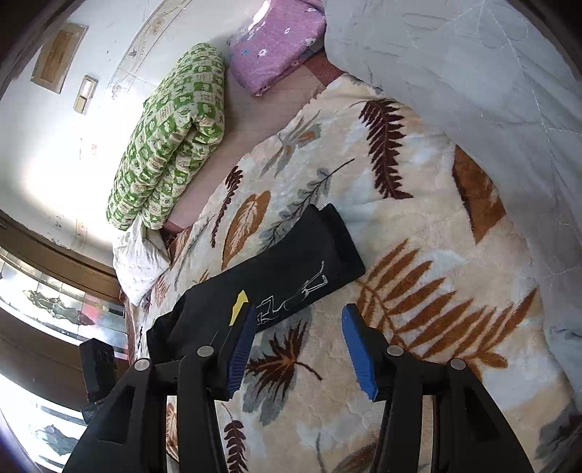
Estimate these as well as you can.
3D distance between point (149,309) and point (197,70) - 0.840 m.
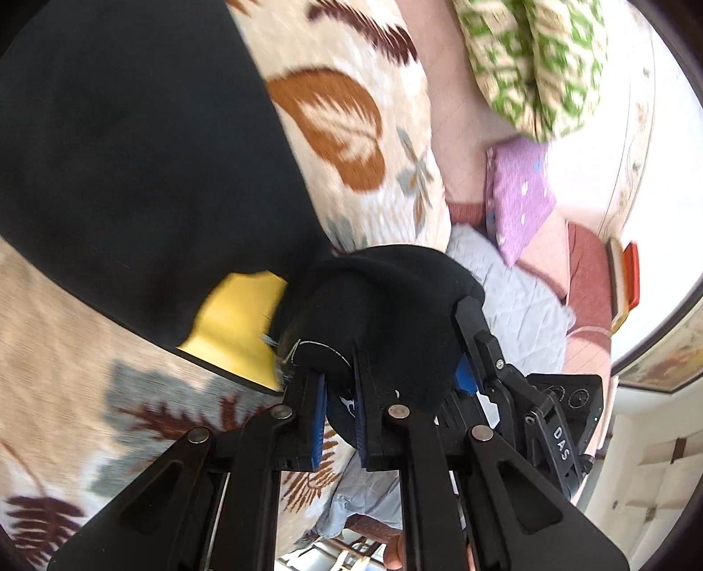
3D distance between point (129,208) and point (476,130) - 0.460 m.
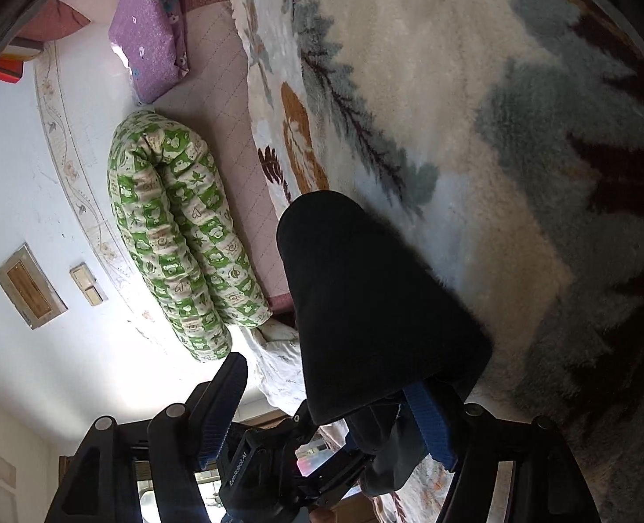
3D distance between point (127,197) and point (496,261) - 0.418 m.
